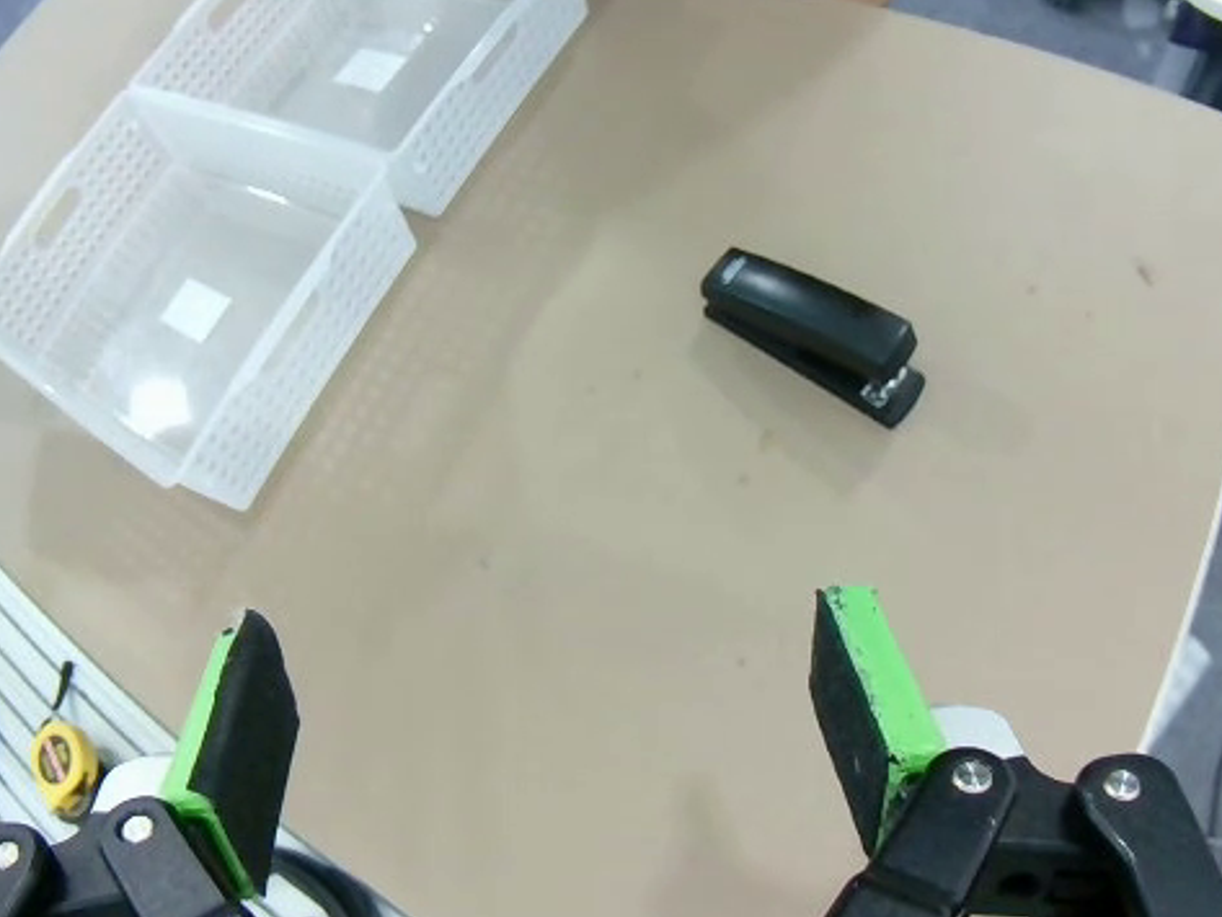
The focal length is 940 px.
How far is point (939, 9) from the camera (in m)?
1.75
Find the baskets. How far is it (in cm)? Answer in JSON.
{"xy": [319, 378], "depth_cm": 52.1}
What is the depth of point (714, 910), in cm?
37.0
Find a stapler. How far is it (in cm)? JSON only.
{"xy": [815, 337], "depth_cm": 42.8}
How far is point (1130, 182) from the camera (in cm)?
47.9
